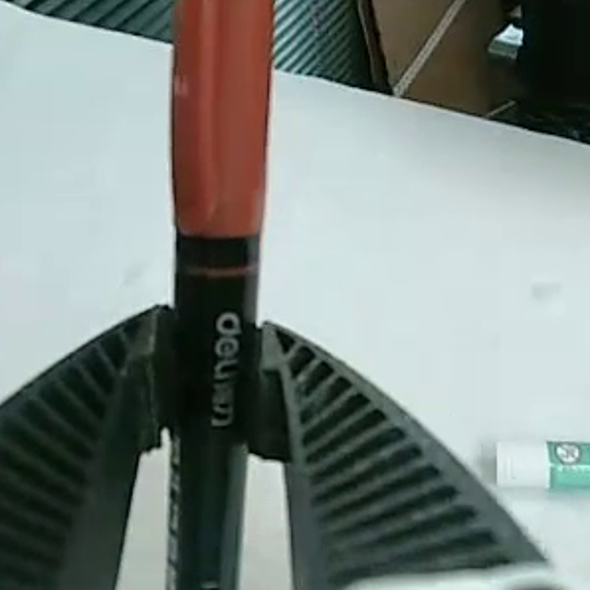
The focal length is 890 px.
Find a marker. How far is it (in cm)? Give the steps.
Pixel: (220, 86)
Edges: (177, 275), (256, 279)
Apparent span = √((256 − 177)² + (279 − 275)²) = 79 px
Physical span ≈ 1.1 cm
Depth = focal length × physical span / apparent span = 890 × 1.1 / 79 = 12.4 cm
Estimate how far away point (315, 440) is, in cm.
10.7
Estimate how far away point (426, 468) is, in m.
0.101
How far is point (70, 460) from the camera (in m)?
0.099
